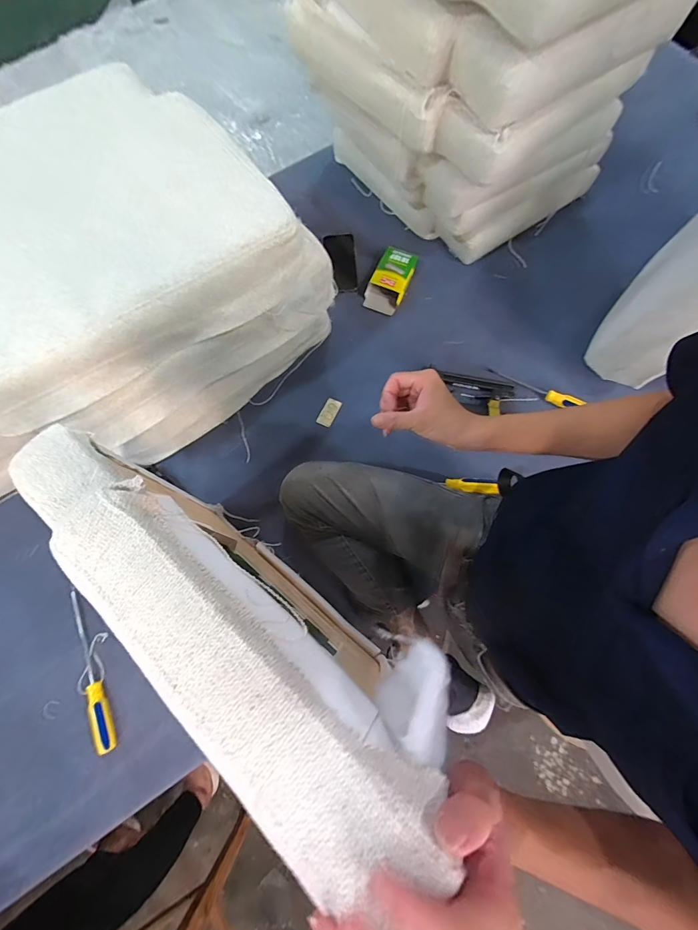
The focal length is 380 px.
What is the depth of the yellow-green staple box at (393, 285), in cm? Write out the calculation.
Endpoints: (403, 250), (376, 312)
Actual size ≈ 15.4 cm
Size in the image = √((403 - 376)² + (312 - 250)²) = 68 px
Depth = focal length × actual size / size in the image = 380 × 15.4 / 68 = 86.1 cm
